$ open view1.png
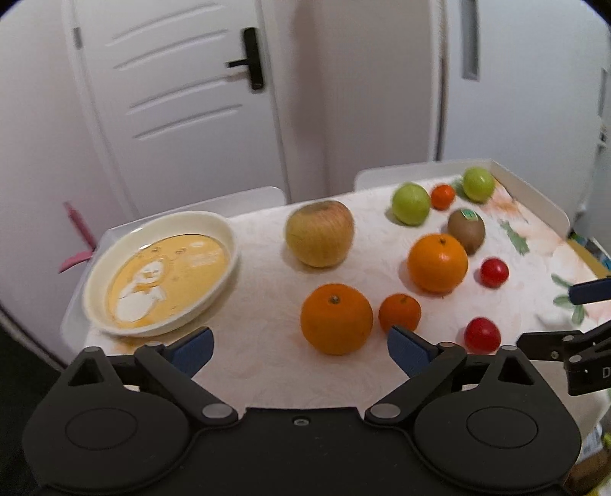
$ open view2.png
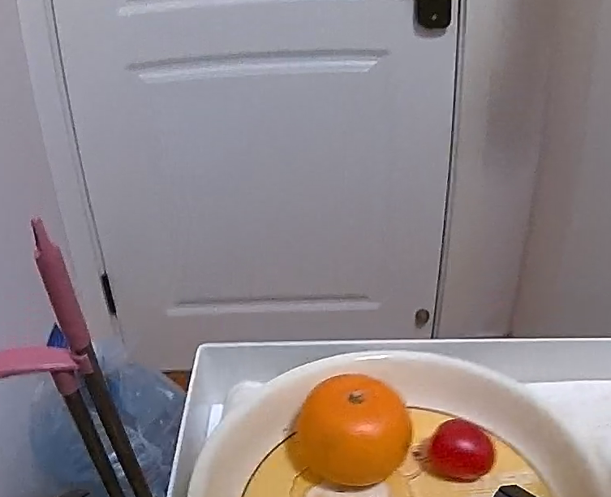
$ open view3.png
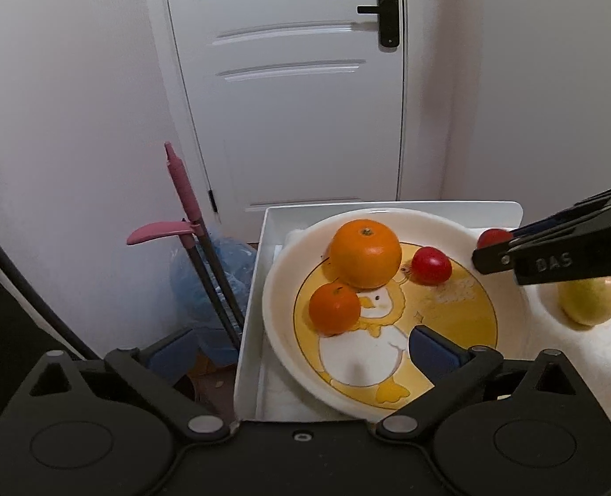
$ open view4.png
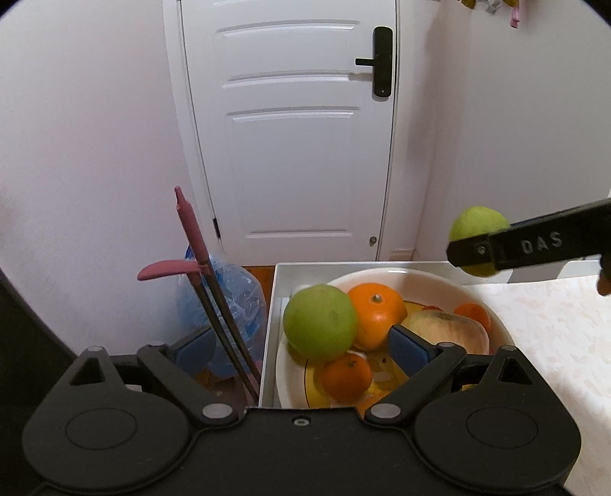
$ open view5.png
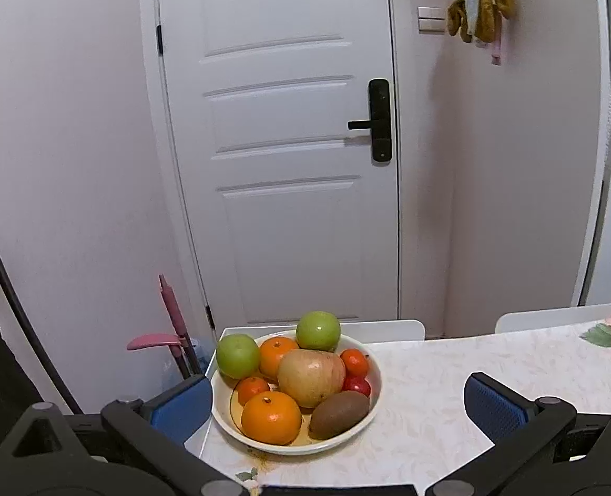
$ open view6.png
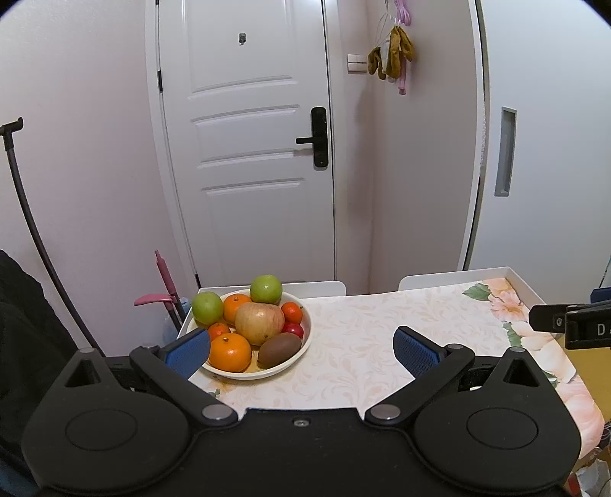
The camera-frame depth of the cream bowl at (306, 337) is 16.8 in.
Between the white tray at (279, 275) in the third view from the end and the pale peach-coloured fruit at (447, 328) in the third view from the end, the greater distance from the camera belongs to the white tray.
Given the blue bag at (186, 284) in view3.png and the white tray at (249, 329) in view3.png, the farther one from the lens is the blue bag.
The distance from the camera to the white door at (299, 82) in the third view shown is 40.2 in.
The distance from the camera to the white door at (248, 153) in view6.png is 48.0 in.
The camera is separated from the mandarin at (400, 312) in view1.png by 8.8 in.
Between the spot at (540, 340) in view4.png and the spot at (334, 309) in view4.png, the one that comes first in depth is the spot at (334, 309) in view4.png.
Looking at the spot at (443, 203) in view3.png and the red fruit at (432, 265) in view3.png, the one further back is the spot at (443, 203) in view3.png.
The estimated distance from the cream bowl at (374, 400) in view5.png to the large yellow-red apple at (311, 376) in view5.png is 3.1 in.
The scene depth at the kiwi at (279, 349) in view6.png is 14.8 in.
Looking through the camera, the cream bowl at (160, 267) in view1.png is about 12.9 in away.
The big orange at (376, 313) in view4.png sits 8.4 in from the camera.
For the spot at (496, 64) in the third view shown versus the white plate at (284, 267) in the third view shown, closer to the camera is the white plate at (284, 267) in the third view shown.
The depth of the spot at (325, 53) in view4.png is 31.3 in.
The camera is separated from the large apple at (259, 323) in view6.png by 15.6 in.
